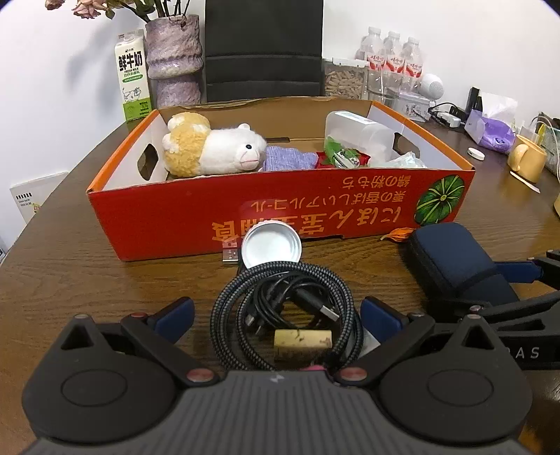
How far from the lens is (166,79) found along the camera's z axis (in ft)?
1.585

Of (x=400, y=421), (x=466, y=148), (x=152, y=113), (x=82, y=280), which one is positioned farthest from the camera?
(x=466, y=148)

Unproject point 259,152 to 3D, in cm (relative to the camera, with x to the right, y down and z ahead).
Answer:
(-2.1, -9.3, 28.9)

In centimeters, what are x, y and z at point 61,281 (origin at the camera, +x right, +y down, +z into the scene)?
(-20.2, 4.4, 17.8)

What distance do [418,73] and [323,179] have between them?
2.162 ft

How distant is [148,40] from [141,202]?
52.3 centimetres

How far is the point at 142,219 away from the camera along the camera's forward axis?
0.169 meters

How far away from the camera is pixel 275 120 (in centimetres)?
36.1

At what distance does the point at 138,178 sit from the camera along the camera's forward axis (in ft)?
0.729

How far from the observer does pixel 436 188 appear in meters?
0.196

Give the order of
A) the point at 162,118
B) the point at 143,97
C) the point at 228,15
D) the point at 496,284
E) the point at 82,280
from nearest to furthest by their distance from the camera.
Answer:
the point at 496,284
the point at 82,280
the point at 162,118
the point at 228,15
the point at 143,97

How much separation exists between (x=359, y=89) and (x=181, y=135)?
1.559 ft

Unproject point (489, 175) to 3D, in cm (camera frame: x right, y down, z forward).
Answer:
(39.0, -10.8, 35.6)

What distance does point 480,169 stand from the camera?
0.369m

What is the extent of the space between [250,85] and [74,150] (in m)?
0.643

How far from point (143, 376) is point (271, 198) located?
0.141m

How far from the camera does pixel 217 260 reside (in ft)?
0.670

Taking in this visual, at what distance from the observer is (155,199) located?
0.524 feet

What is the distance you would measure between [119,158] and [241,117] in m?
0.205

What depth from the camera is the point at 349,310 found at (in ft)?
0.482

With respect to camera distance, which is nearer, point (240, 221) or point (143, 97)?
point (240, 221)

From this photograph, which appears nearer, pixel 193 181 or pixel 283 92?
pixel 193 181

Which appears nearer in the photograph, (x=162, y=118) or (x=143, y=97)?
(x=162, y=118)
